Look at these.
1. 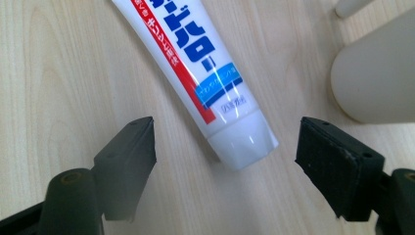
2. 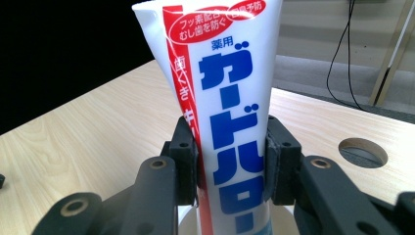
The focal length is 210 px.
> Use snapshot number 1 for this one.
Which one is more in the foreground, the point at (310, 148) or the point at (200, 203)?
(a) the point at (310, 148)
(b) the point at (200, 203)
(a)
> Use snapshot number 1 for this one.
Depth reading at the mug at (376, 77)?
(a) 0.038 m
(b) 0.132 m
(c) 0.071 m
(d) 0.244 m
(b)
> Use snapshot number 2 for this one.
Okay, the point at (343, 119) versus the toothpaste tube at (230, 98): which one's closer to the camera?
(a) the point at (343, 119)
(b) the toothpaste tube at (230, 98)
(b)
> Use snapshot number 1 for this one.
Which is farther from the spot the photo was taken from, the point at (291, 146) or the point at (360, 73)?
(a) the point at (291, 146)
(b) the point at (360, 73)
(a)
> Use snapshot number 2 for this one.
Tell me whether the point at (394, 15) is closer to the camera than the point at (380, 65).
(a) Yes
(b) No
(a)
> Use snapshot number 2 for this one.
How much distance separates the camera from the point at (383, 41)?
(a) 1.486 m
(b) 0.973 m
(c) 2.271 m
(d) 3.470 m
(b)
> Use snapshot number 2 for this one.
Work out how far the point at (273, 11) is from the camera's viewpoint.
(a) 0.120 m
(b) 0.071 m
(b)
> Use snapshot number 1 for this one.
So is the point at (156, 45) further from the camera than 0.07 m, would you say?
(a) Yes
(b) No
(a)
